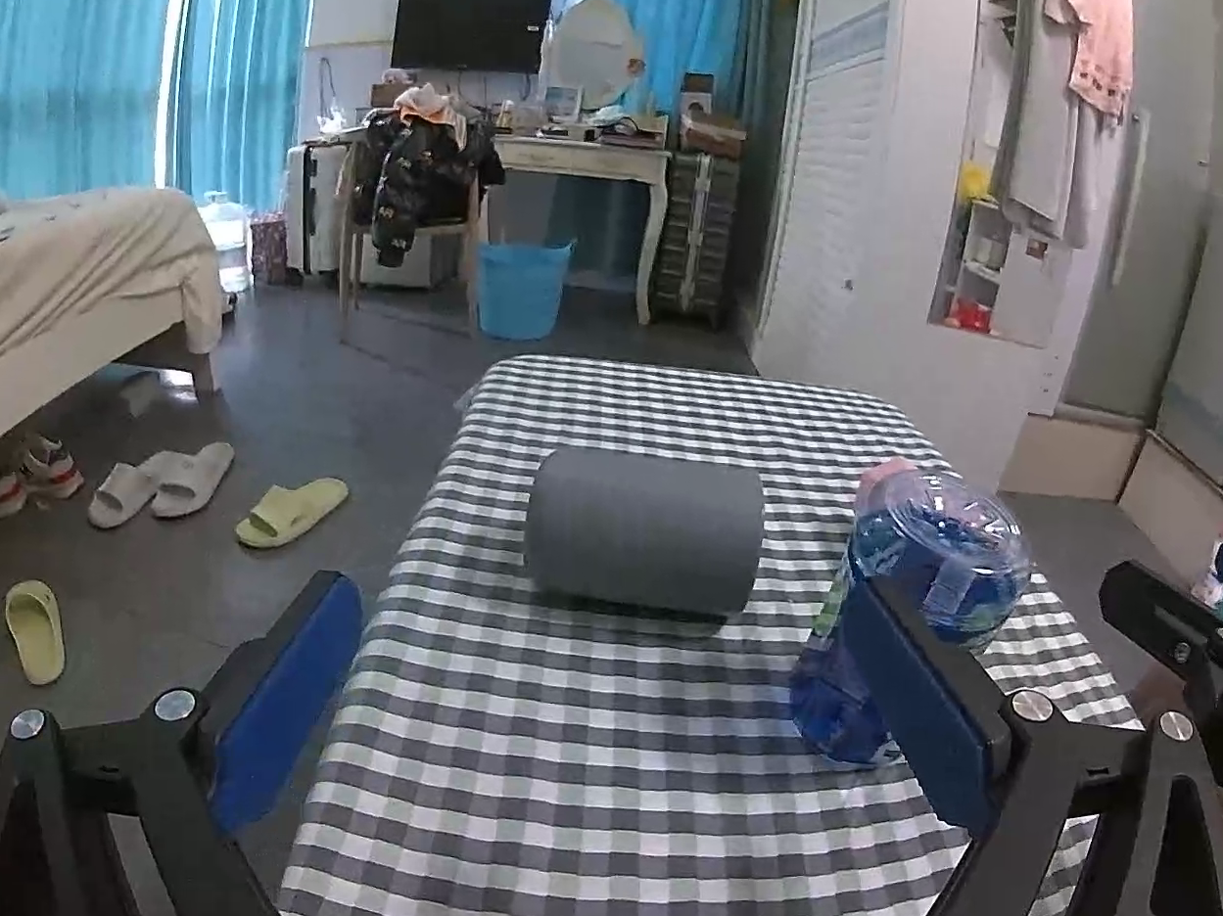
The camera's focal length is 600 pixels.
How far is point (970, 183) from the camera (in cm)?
110.2
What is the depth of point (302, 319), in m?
2.050
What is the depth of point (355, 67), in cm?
241.3
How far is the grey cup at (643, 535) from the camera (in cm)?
25.5
